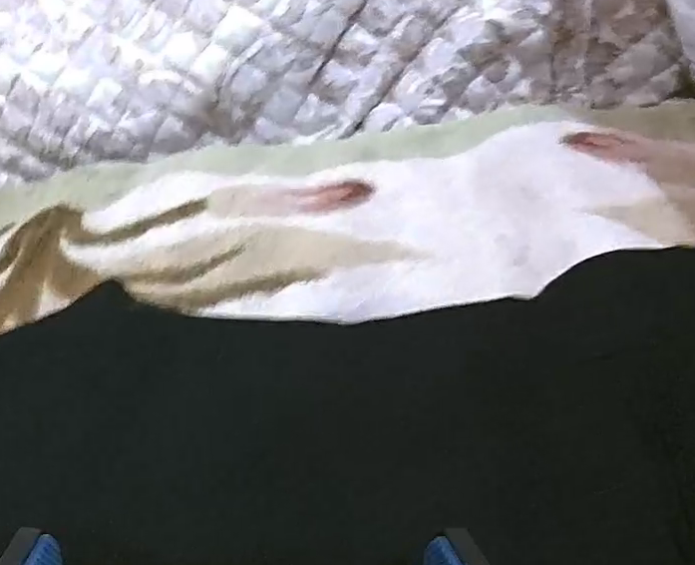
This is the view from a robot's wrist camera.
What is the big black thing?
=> A piece of black cloth
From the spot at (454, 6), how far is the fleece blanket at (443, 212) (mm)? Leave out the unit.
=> 209
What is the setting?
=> It looks like a bed or similar soft surface covered with layers of fabric.
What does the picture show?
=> A plain black cloth lies over a white, tan and green patterned fabric, with a pale quilted cover behind it and two blue gripper tips at the bottom edge.
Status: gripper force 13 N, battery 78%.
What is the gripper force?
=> 13 N
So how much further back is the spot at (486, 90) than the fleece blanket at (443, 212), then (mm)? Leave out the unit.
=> 133
